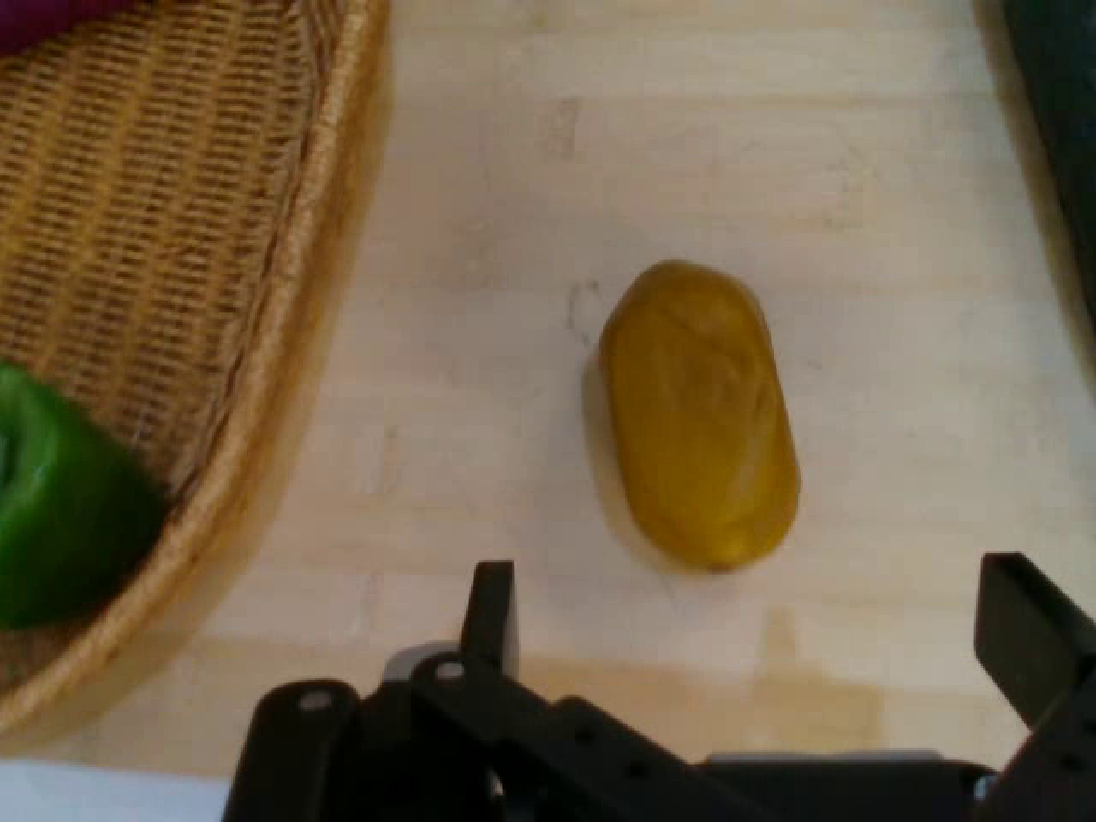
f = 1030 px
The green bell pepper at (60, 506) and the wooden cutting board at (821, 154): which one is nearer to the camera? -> green bell pepper
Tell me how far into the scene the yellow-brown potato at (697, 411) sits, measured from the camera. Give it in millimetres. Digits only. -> 282
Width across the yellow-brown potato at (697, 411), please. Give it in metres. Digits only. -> 0.049
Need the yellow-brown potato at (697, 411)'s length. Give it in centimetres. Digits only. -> 9.1
